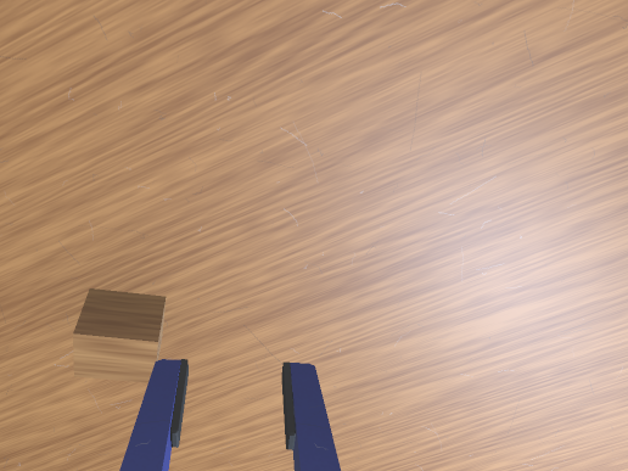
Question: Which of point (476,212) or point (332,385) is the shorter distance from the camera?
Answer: point (476,212)

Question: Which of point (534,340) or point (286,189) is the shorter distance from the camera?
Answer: point (286,189)

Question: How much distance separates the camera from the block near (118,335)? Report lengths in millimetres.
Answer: 210 millimeters

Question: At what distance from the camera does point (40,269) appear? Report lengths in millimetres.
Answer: 221 millimeters

